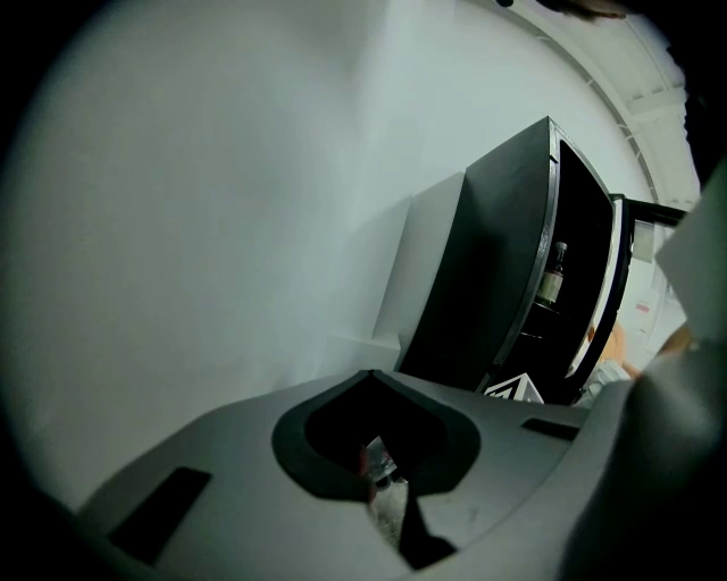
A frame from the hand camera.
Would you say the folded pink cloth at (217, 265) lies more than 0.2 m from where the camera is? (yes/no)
I can't answer that: there isn't a folded pink cloth in the photo.
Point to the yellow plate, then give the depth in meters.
I can't find the yellow plate in this picture.
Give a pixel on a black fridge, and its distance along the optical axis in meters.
(501, 285), 0.284 m
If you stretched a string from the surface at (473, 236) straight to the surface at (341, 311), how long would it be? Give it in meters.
Somewhere around 0.436 m.
